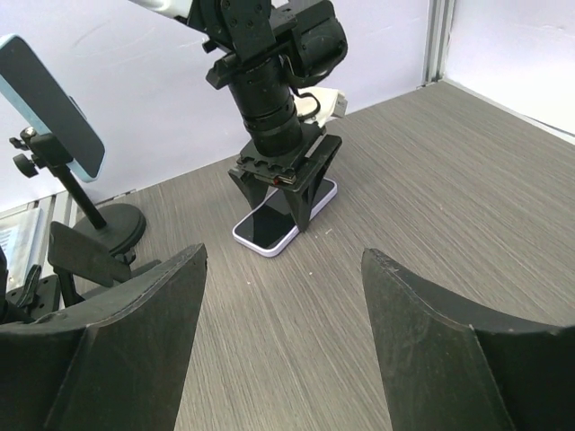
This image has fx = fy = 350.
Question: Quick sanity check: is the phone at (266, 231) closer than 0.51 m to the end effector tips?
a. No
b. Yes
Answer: b. Yes

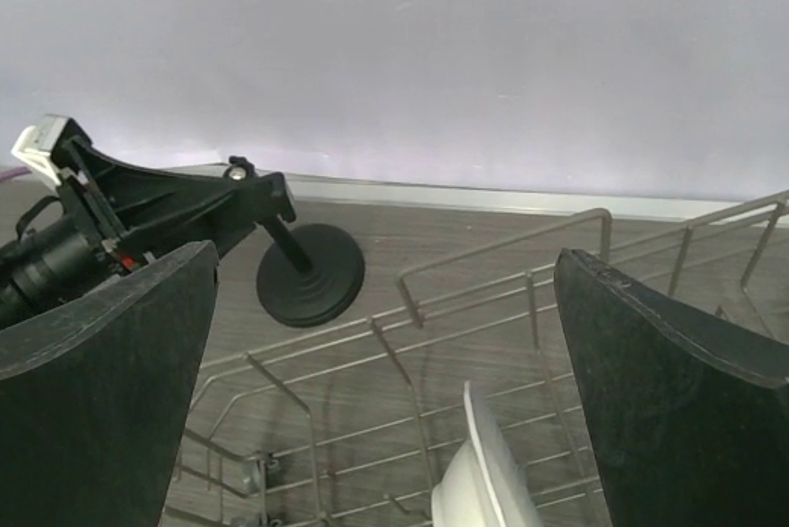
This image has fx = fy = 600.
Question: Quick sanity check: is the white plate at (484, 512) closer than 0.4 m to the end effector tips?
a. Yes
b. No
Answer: a. Yes

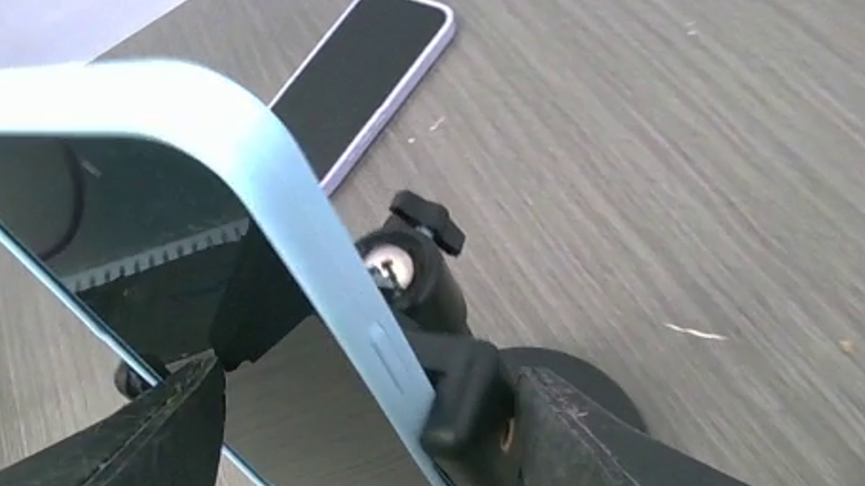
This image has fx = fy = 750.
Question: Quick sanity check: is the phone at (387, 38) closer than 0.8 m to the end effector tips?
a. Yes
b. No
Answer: a. Yes

